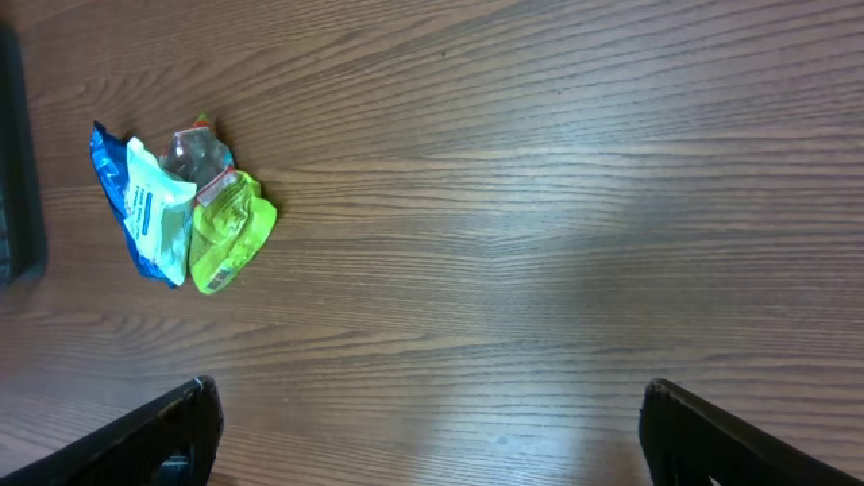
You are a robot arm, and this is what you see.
> Please work out how wide the green packet at (232, 216) is.
A. 2.1cm
B. 7.3cm
C. 4.0cm
B
> How long is the green packet at (232, 216) in reality?
A. 3.9cm
B. 2.3cm
C. 6.5cm
D. 10.8cm
D
> How far off is the blue packet at (105, 147) from the green packet at (232, 216)?
A. 10.7cm
B. 45.2cm
C. 28.0cm
D. 17.3cm
D
> distance camera the blue packet at (105, 147)
A. 23.4cm
B. 46.4cm
B
